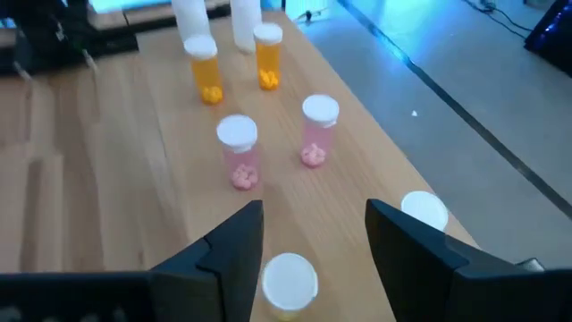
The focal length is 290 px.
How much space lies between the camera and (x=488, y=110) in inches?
69.28

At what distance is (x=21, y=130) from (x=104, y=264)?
283 millimetres

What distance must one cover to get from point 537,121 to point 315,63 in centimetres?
202.0

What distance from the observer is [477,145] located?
62.78 inches

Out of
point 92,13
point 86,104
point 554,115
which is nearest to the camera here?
point 86,104

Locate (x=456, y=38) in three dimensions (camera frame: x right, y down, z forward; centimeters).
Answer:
(126.0, -94.1, 219.7)

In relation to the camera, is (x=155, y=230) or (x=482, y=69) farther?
(x=482, y=69)

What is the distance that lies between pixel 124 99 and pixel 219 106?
30.1 centimetres

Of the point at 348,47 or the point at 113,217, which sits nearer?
the point at 113,217

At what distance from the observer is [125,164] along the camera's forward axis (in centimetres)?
41.6

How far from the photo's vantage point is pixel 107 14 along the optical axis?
0.642 meters

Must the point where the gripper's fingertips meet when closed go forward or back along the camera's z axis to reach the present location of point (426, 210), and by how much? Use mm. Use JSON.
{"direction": "forward", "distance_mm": 54}

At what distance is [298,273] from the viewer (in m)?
0.128

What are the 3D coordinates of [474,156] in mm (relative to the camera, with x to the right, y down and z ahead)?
(979, -21, 1544)

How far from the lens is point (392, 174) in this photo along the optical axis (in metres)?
0.251

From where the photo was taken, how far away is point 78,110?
473 millimetres

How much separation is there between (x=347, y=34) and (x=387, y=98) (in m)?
0.704

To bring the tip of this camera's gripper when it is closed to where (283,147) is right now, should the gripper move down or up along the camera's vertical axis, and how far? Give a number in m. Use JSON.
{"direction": "up", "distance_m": 0.031}

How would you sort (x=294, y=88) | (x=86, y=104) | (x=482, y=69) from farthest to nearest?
(x=482, y=69)
(x=86, y=104)
(x=294, y=88)

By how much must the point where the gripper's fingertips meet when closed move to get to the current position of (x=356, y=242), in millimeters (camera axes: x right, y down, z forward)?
(37, 42, 106)

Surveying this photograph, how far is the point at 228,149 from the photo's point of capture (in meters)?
0.191

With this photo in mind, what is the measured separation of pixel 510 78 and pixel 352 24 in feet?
3.835

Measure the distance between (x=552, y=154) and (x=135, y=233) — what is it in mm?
2060

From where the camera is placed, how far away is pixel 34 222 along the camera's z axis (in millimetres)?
360

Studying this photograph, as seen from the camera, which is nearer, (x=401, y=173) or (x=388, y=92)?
(x=401, y=173)

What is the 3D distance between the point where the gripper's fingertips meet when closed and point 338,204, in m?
0.127

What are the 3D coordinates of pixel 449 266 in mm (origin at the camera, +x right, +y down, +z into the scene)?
(33, 22, 61)
